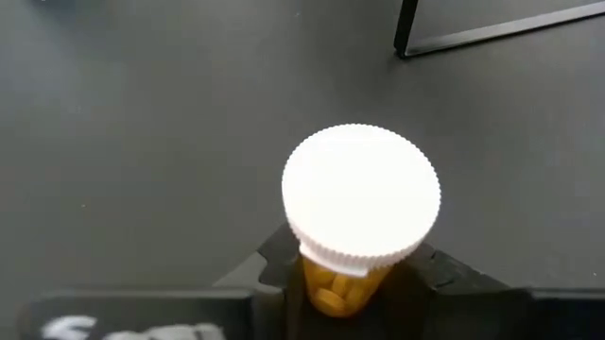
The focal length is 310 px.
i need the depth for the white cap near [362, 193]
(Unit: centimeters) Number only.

5

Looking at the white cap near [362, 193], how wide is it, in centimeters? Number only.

3

